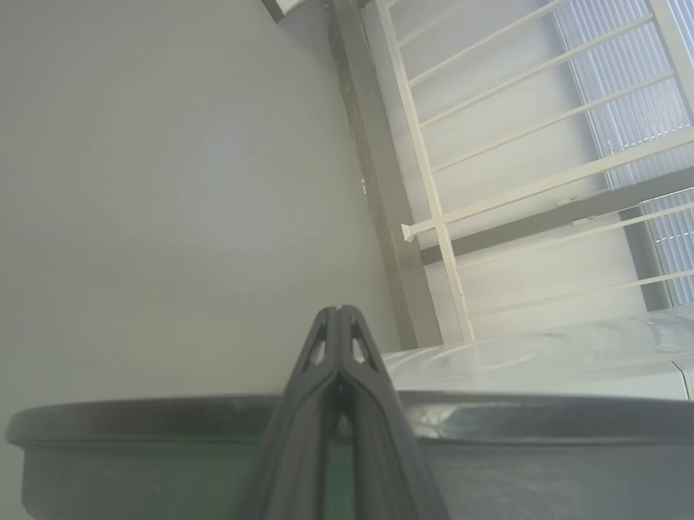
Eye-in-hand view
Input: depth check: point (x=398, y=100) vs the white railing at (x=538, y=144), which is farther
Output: point (x=398, y=100)
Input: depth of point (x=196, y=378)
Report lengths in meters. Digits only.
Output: 0.604
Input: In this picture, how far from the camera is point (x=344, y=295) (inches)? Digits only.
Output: 40.1
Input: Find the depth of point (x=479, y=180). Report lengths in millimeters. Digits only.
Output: 1106
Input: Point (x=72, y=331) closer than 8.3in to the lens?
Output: no
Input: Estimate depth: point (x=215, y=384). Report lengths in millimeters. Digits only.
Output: 630
